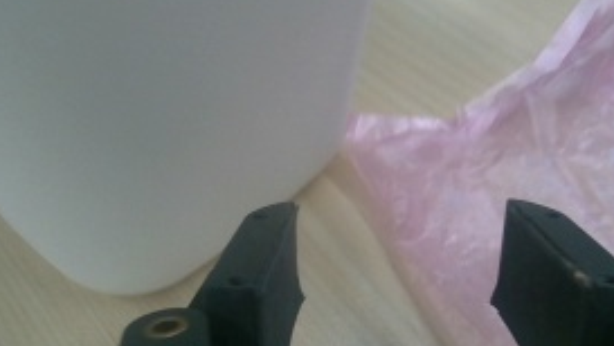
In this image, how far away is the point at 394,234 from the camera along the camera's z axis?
169 mm

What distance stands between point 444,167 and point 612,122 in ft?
0.277

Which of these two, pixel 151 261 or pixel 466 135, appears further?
pixel 466 135

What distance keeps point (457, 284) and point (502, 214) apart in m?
0.037

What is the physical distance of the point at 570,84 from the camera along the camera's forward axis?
8.35 inches

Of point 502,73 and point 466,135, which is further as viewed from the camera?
point 502,73

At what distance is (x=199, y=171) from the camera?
0.128 m

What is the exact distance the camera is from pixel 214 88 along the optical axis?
11.4cm

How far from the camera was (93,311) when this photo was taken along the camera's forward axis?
0.148 metres

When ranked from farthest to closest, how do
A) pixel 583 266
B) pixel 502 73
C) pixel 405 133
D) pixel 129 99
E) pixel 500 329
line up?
pixel 502 73
pixel 405 133
pixel 500 329
pixel 129 99
pixel 583 266

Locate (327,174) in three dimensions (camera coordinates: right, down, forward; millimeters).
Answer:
(8, 1, 187)

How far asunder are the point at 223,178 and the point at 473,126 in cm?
11.8

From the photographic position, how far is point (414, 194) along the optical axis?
0.181 m

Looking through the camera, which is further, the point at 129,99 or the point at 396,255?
the point at 396,255

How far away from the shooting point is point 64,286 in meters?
0.153

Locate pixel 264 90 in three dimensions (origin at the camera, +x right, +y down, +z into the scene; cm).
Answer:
(-1.0, -2.1, 12.8)

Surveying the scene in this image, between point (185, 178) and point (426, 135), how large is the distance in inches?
4.37

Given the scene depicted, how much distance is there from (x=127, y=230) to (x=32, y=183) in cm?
2.5

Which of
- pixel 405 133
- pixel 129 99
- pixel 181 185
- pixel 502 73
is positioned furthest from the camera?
pixel 502 73

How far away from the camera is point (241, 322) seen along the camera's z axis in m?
0.071

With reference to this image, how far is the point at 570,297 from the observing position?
0.069 meters

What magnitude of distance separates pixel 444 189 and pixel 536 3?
16.1cm

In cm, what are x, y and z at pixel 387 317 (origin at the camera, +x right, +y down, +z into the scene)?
(2.5, 4.5, 14.9)
